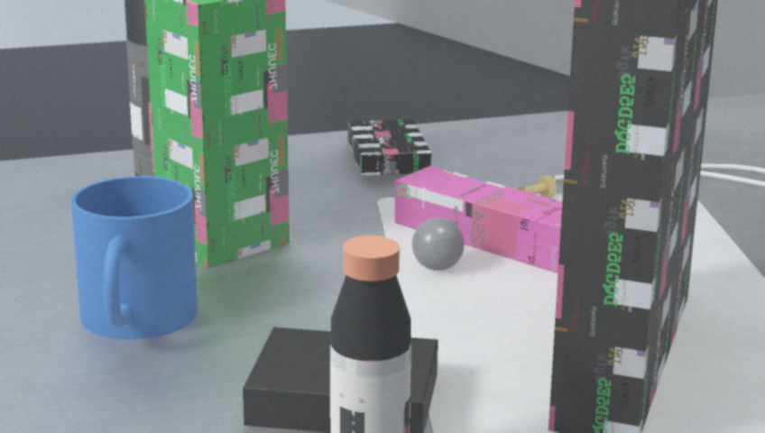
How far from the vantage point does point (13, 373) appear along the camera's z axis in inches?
34.55

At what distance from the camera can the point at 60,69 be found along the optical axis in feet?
16.239

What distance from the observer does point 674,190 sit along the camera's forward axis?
80.8 centimetres

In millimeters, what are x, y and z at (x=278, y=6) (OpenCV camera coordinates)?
(-77, -154, 1008)

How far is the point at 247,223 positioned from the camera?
1.048 metres

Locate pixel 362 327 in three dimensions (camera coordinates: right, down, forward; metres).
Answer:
(-0.011, 0.058, 0.715)

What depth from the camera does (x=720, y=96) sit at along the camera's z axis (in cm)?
442.4

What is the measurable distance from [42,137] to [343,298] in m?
3.666

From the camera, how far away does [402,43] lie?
5348 millimetres

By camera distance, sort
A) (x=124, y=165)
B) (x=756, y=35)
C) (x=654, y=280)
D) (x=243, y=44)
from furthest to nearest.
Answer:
(x=756, y=35) → (x=124, y=165) → (x=243, y=44) → (x=654, y=280)

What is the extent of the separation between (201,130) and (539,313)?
27.7cm

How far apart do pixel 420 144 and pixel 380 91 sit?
350.2cm

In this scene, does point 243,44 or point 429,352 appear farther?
point 243,44

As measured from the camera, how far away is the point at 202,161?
100.5 cm

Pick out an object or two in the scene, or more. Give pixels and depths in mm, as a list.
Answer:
- box (483, 215): 1059 mm
- ball (437, 244): 1010 mm

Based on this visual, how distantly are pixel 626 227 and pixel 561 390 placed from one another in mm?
111

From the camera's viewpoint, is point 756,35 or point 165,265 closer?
point 165,265

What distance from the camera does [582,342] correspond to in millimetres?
787
